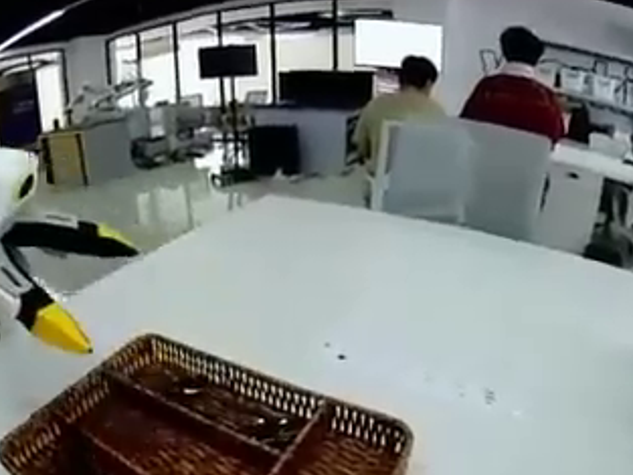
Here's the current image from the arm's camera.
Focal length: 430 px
At what distance from the camera does the table near [520, 387] appear (m)?
Answer:
0.51 metres.
Find the real distance, not the image one, between the table near [520, 387] and pixel [243, 326]. [m]
Answer:
0.41 metres.
In this picture, how far from the camera is pixel [209, 120] (m)?
Answer:
5.87 metres.
